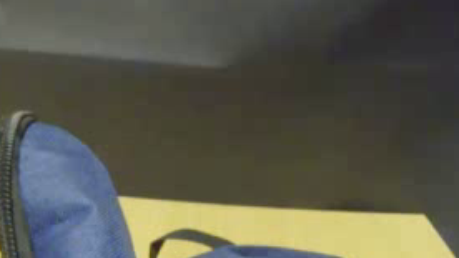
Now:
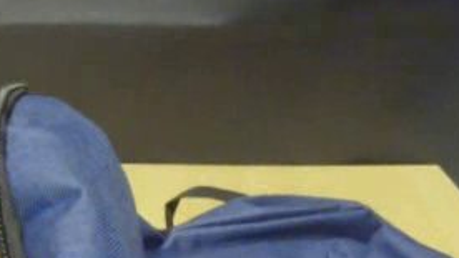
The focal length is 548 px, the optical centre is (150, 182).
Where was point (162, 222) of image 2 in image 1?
out of view
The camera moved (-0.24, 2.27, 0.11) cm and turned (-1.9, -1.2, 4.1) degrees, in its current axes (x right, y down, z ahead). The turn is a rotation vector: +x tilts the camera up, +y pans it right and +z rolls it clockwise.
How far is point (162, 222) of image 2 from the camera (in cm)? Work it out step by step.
Match in image 1: out of view, so can't triangulate
Depth by eye: about 52.4 cm
